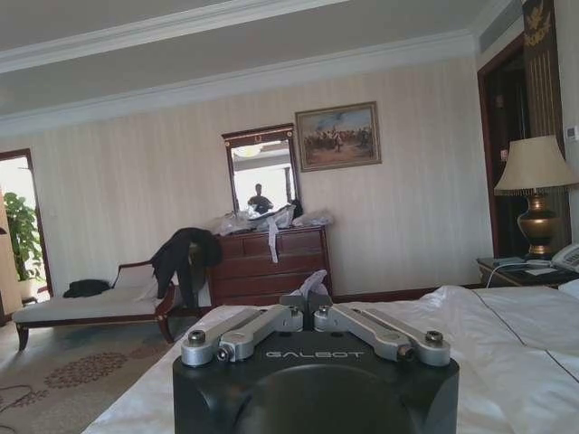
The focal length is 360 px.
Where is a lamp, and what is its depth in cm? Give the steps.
Pixel: (537, 171)
Endpoints: (521, 229), (554, 136)
Size in the image = sqrt((554 - 521)^2 + (229 - 136)^2) = 99 px
Real size: about 57.8 cm
Distance = focal length * real size / size in the image = 360 * 57.8 / 99 = 210.2 cm
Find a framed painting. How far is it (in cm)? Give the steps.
Pixel: (336, 136)
Endpoints: (298, 141), (377, 132)
Size in the image = sqrt((377 - 298)^2 + (141 - 132)^2) = 80 px
Real size: about 80.5 cm
Distance = focal length * real size / size in the image = 360 * 80.5 / 80 = 362.2 cm
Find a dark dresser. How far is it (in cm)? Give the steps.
Pixel: (248, 278)
Endpoints: (209, 273), (329, 261)
Size in the image = sqrt((329 - 209)^2 + (273 - 261)^2) = 121 px
Real size: about 114.5 cm
Distance = focal length * real size / size in the image = 360 * 114.5 / 121 = 340.7 cm
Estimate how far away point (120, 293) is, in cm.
368.4
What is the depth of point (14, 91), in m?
3.405
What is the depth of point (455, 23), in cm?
316.1
